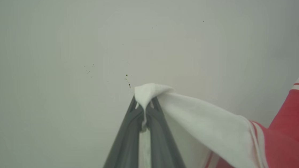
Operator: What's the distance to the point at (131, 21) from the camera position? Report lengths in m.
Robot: 0.417 metres
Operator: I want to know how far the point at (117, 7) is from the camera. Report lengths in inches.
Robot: 16.0 inches
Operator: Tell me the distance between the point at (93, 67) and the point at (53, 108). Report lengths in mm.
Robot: 144 millimetres
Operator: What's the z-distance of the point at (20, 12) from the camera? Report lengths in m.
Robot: 0.324 metres
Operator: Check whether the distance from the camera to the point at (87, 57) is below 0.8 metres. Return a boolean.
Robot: true
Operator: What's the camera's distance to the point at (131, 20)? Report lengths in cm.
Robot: 41.7 centimetres
